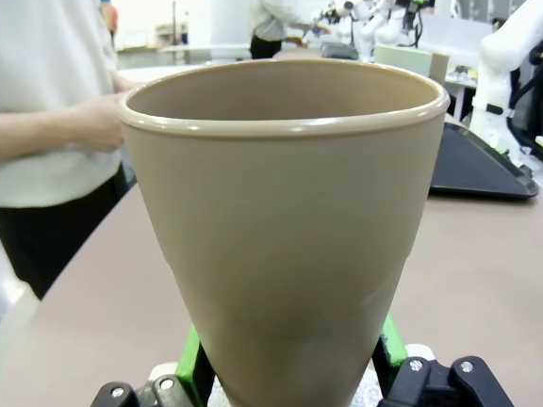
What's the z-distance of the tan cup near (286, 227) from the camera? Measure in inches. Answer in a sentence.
The distance between the lens and the tan cup near (286, 227) is 2.2 inches.
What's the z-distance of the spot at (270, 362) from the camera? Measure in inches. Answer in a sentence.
The distance between the lens and the spot at (270, 362) is 3.2 inches.
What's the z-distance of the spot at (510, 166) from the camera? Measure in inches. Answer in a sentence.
The distance between the lens and the spot at (510, 166) is 18.3 inches.
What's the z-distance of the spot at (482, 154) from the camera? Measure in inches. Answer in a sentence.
The distance between the lens and the spot at (482, 154) is 20.8 inches.
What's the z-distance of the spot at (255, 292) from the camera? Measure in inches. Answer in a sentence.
The distance between the lens and the spot at (255, 292) is 2.6 inches.
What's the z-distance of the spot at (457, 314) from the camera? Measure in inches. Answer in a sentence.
The distance between the lens and the spot at (457, 314) is 8.7 inches.
